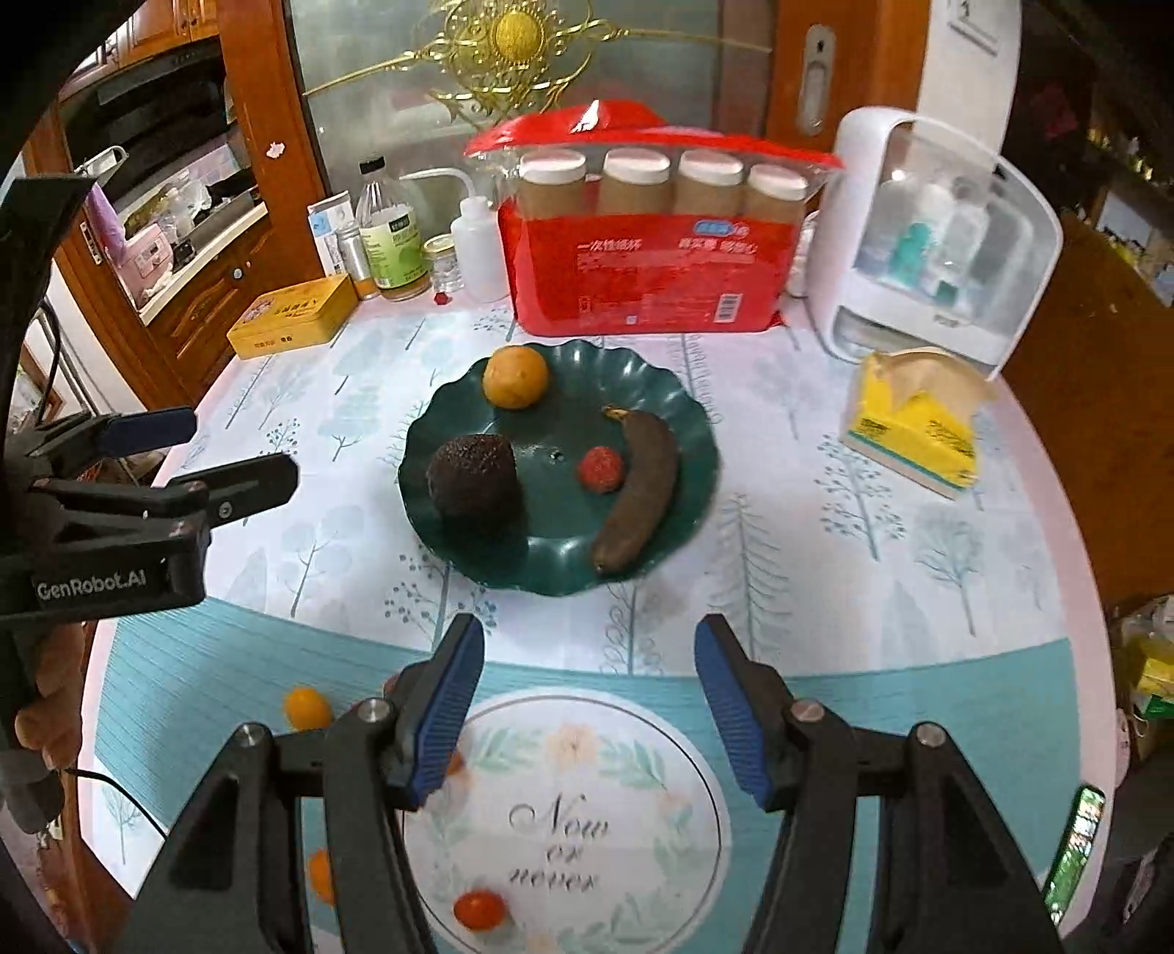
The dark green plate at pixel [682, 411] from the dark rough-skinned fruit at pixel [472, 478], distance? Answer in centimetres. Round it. It comes to 17 centimetres.
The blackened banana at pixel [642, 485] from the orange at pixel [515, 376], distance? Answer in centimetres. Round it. It comes to 14 centimetres.
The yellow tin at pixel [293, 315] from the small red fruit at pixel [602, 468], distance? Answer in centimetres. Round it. It comes to 45 centimetres.
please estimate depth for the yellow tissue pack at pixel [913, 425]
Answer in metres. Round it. Roughly 0.30 metres.
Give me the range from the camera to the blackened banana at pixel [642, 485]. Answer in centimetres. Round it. The camera is 29 centimetres from the blackened banana at pixel [642, 485].
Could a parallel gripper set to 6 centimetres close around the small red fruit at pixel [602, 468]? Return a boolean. true
